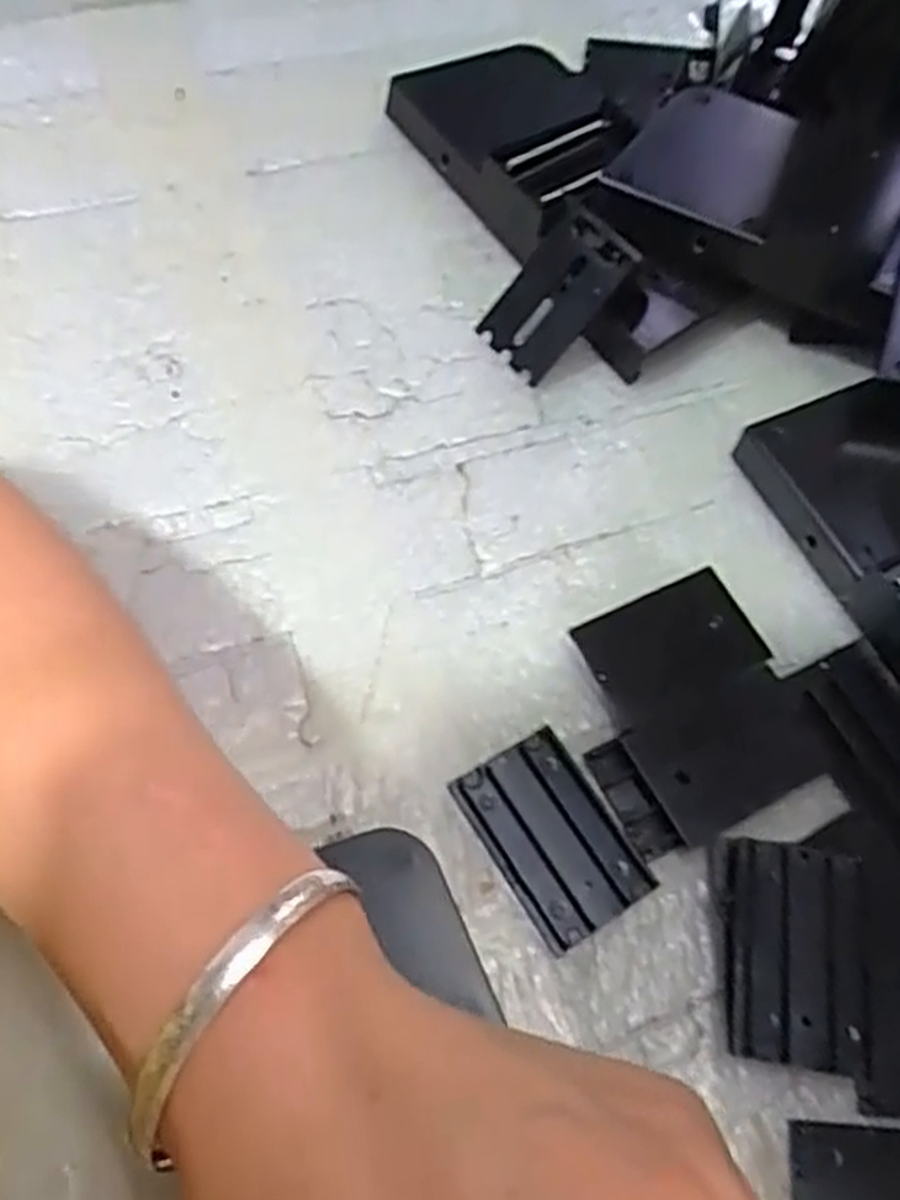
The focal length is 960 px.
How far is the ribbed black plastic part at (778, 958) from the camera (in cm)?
25.4
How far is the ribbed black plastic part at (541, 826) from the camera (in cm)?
26.9
